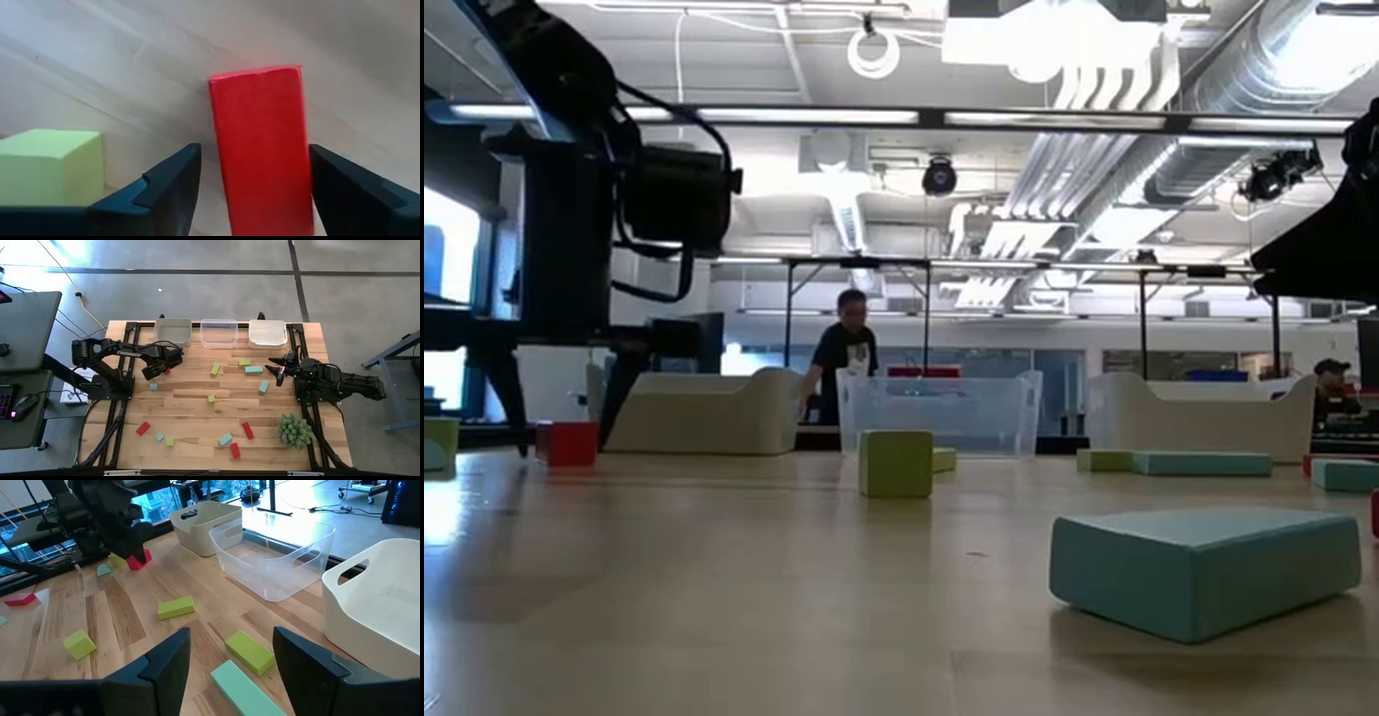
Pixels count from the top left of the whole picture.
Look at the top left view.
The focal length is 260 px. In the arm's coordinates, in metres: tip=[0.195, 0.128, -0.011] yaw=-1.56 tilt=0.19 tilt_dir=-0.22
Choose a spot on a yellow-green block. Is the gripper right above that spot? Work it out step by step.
Yellow-green block: pixel (39, 166)
Going straight down, the gripper lands at: (258, 157)
Gap right in the picture ≈ -0.074 m
Gap up in the picture ≈ 0.006 m (measured in the arm's xy plane; from this camera angle, the point appears below the landing spot)
Picture right, in the arm's axes = (cos(yaw), sin(yaw)) = (cos(-1.56), sin(-1.56)) = (0.011, -1.000)
Picture up, in the arm's axes = (-sin(yaw), cos(yaw)) = (1.000, 0.011)
Move = gap right × picture right + gap up × picture up = -0.074 × (0.011, -1.000) + 0.006 × (1.000, 0.011) = (0.005, 0.074) m
Target = tip + move = (0.195, 0.128) + (0.005, 0.074) = (0.200, 0.202) m
Length of the move = √(0.005² + 0.074²) = 0.074 m
Lined up (within 0.02 m)? 0.074 ≥ 0.02, so no
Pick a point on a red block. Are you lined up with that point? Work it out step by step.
Red block: pixel (260, 166)
Going straight down, the gripper lands at: (258, 157)
Gap right in the picture ≈ -0.002 m
Gap up in the picture ≈ 0.005 m (measured in the arm's xy plane; from this camera angle, the point appears below the landing spot)
Picture right, in the arm's axes = (cos(yaw), sin(yaw)) = (cos(-1.56), sin(-1.56)) = (0.011, -1.000)
Picture up, in the arm's axes = (-sin(yaw), cos(yaw)) = (1.000, 0.011)
Move = gap right × picture right + gap up × picture up = -0.002 × (0.011, -1.000) + 0.005 × (1.000, 0.011) = (0.005, 0.002) m
Target = tip + move = (0.195, 0.128) + (0.005, 0.002) = (0.200, 0.130) m
Length of the move = √(0.005² + 0.002²) = 0.005 m
Lined up (within 0.02 m)? 0.005 < 0.02, so yes
